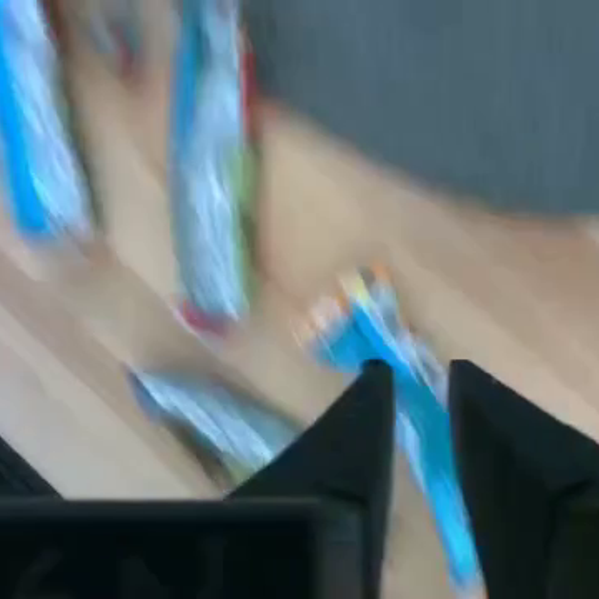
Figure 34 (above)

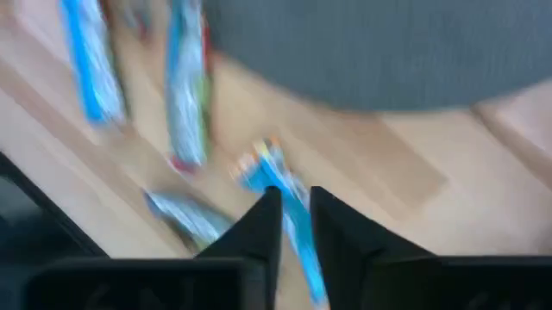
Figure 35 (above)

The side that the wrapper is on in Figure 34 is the left.
